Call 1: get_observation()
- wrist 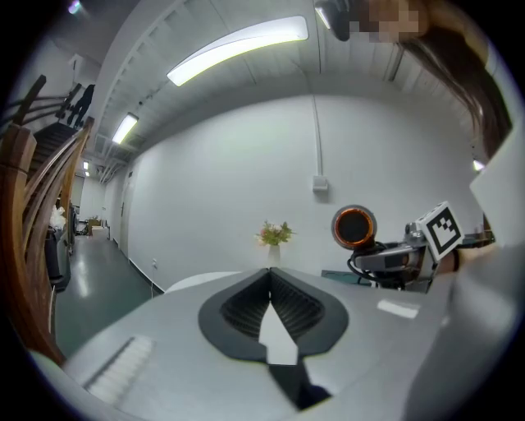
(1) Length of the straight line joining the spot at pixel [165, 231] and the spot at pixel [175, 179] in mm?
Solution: 591
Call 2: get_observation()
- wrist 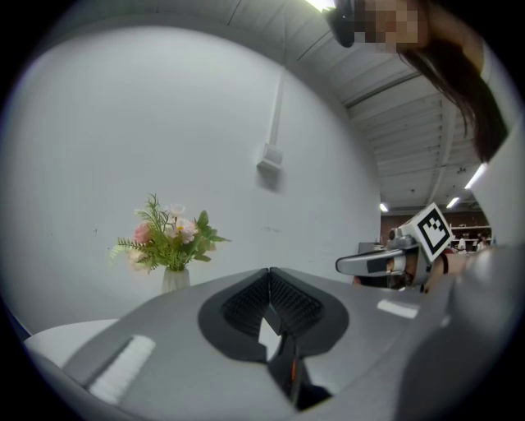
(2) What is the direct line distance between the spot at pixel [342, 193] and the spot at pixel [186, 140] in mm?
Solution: 892
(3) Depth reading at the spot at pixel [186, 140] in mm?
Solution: 325
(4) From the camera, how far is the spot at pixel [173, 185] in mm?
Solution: 306
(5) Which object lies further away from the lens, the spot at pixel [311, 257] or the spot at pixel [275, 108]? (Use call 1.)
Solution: spot at pixel [275, 108]
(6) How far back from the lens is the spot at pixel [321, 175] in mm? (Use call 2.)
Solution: 639
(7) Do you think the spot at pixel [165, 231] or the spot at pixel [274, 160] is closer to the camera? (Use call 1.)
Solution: spot at pixel [274, 160]
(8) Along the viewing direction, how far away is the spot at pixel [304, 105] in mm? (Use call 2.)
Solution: 626
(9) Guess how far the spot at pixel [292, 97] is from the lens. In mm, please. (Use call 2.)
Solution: 576
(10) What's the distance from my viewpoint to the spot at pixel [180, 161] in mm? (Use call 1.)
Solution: 1217
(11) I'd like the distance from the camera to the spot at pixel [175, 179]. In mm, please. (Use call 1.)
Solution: 1199
